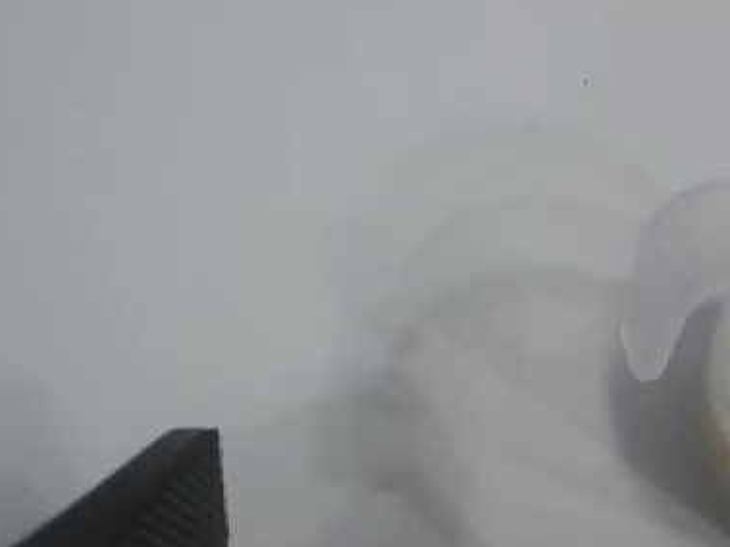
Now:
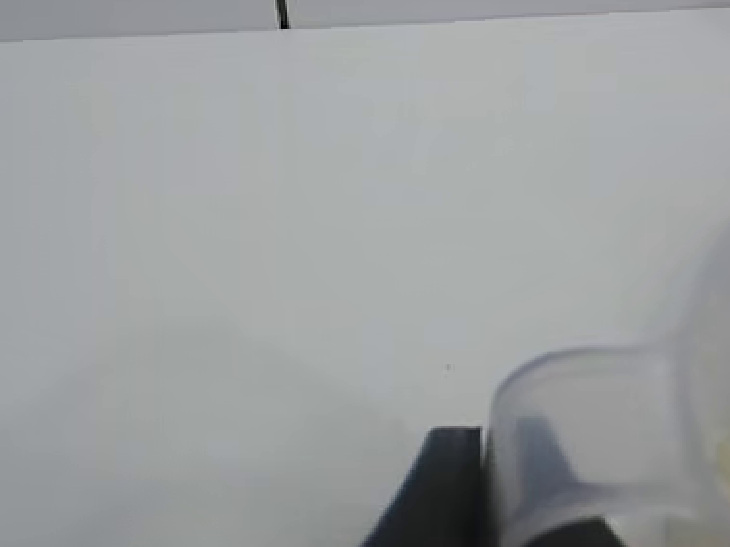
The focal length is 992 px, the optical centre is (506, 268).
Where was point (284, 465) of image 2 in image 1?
[410, 157]
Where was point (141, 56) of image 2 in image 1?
out of view
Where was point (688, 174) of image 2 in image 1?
out of view
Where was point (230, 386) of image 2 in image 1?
[357, 85]
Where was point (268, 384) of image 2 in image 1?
[395, 86]
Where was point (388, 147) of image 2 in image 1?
out of view
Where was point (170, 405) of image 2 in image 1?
[299, 96]
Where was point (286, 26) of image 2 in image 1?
out of view
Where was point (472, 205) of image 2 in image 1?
out of view
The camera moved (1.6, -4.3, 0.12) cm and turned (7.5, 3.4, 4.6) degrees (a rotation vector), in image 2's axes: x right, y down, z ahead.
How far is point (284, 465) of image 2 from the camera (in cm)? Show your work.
In image 1: (410, 157)
Lens distortion: small
Corrected for the turn = (410, 157) rotated by (-7.5, -3.4, -4.6) degrees = (347, 297)
Shift in y = 297 - 465 = -168 px
Pixels from centre = 297 - 268 = 29 px
Depth = (focal length × move down - pixels from centre × move ahead) / shift = (992 × (-4.3) - 29 × 0.12) / (-168) = (-4265.6 - 3.48) / (-168) = -4269.08 / (-168) = 25.4 cm
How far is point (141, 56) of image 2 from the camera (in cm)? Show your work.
In image 1: out of view, so can't triangulate
Depth by eye ≈ 39.2 cm
